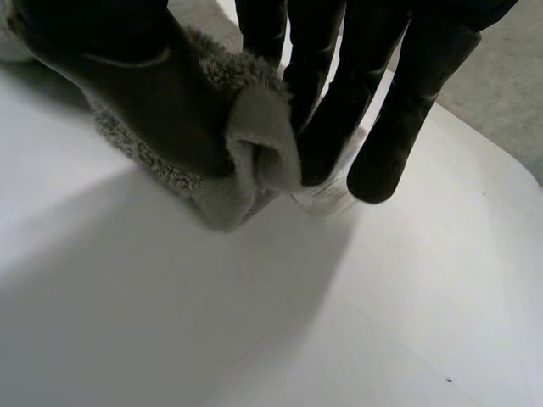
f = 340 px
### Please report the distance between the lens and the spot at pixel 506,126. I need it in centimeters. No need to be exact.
55

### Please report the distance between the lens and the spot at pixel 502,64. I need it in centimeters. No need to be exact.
51

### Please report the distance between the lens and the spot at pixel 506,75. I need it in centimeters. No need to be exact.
52

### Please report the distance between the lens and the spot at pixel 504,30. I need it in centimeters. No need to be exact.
50

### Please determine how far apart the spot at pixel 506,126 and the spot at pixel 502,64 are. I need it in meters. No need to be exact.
0.10

